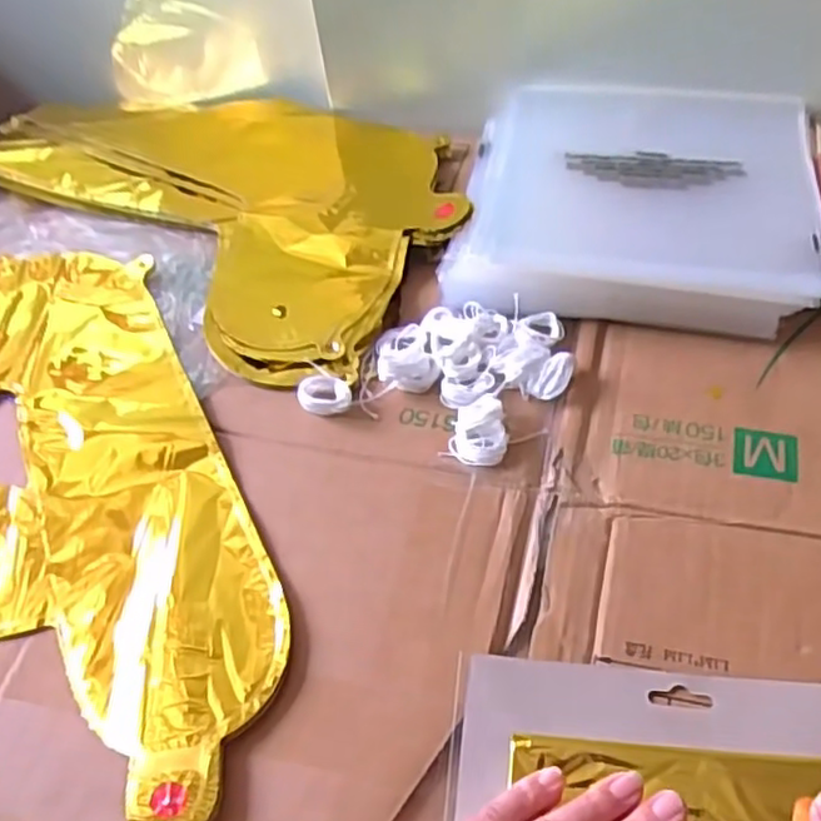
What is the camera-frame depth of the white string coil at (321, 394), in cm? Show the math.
Edge pixels: (296, 394), (352, 394)
Physical size across the line of sight ≈ 3.3 cm
Size in pixels = 352 - 296 = 56 px
Focal length ≈ 810 px
Depth = focal length × physical size / size in pixels = 810 × 3.3 / 56 = 47.7 cm
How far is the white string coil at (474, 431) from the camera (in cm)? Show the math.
Edge pixels: (486, 394), (485, 467)
Physical size across the line of sight ≈ 4.0 cm
Size in pixels = √((486 - 485)² + (467 - 394)²) = 73 px
Depth = focal length × physical size / size in pixels = 810 × 4.0 / 73 = 44.4 cm
